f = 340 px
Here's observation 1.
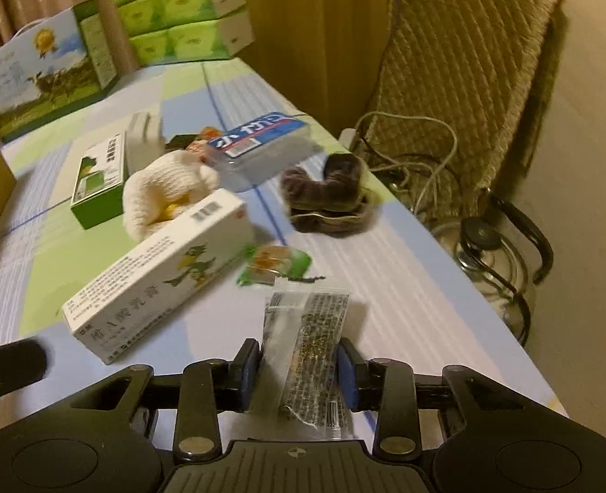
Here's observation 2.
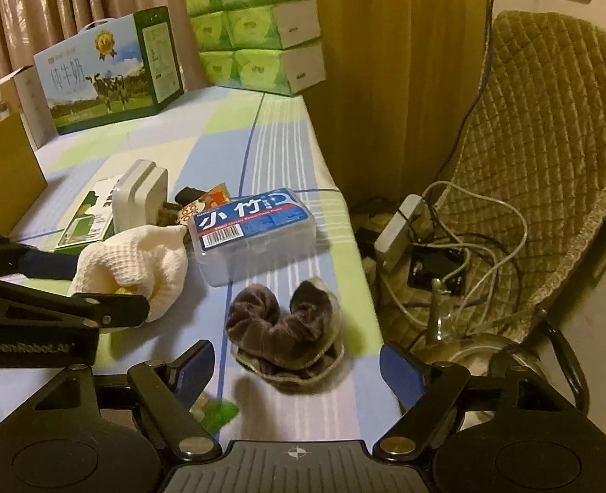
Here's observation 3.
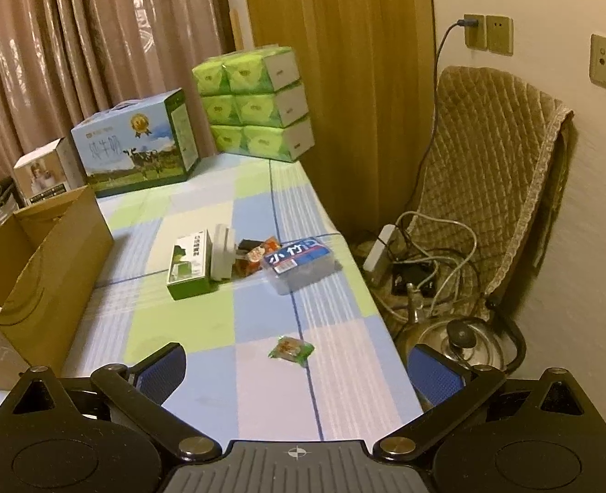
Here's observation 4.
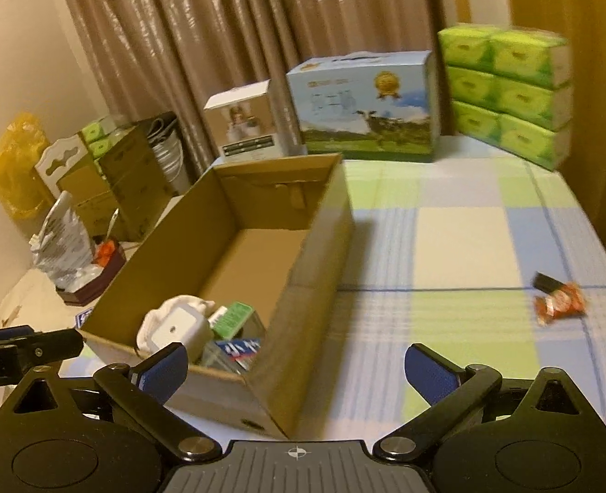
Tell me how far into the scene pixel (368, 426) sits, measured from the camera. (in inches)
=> 11.6 inches, roughly.
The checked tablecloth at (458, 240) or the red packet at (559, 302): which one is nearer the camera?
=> The red packet, I think.
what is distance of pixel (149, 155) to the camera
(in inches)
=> That's 55.9 inches.
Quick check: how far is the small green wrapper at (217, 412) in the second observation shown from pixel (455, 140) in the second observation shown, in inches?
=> It's about 34.2 inches.
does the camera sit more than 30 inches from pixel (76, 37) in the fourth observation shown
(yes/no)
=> yes
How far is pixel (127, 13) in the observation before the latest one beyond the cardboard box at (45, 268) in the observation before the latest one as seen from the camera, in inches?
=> by 31.7 inches
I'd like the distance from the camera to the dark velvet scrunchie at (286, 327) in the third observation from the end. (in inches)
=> Somewhere near 6.5 inches.
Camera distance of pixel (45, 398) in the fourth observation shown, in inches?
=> 2.5 inches.
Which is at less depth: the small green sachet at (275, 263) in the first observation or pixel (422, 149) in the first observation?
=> Looks like the small green sachet at (275, 263) in the first observation.
